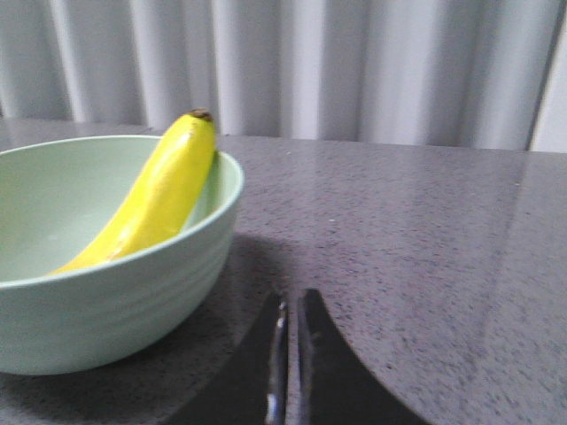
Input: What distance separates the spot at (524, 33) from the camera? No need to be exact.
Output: 53 centimeters.
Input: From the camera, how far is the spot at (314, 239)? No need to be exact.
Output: 38 centimeters.
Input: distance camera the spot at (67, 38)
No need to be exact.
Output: 64 centimeters.
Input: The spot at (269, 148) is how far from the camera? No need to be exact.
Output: 61 centimeters.
